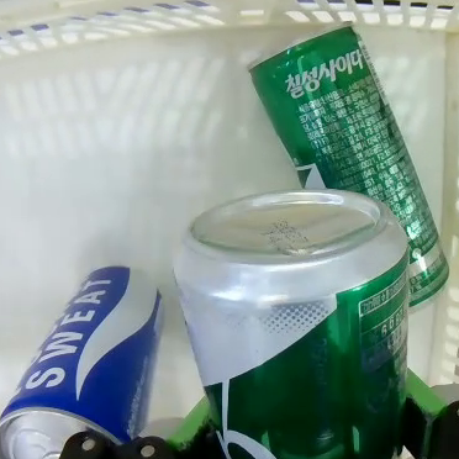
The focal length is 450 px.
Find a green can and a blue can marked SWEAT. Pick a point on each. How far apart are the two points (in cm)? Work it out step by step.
Green can: at (300, 336), depth ≈ 9.0 cm
Blue can marked SWEAT: at (78, 386), depth ≈ 13.2 cm
Offset in the image plane ≈ 7.7 cm
Depth offset = 13.2 - 9.0 = 4.2 cm
Distance = √(offset in the image plane² + depth offset²) = √(7.7² + 4.2²) = 8.8 cm
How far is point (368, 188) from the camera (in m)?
0.185
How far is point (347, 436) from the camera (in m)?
0.099
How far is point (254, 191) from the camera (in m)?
0.231
